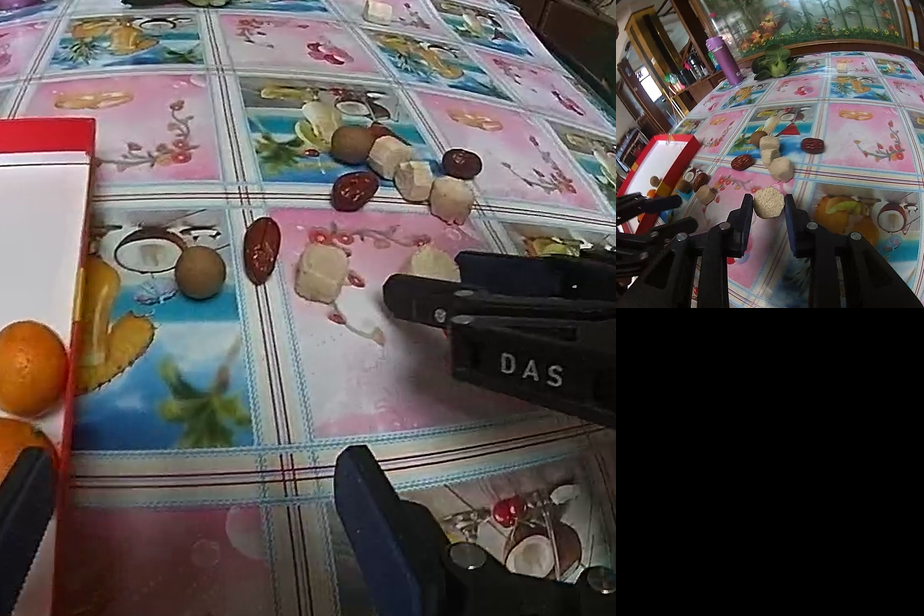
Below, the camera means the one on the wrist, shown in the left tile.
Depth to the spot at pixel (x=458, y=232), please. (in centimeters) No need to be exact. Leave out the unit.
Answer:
27
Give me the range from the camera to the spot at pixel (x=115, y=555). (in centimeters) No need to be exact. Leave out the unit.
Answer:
14
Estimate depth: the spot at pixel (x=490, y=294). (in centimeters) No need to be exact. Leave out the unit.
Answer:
17
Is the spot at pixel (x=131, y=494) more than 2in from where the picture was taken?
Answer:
yes
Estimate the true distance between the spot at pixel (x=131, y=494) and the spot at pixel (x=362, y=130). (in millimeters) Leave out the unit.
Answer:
231
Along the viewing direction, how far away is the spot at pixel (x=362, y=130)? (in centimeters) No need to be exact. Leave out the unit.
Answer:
28
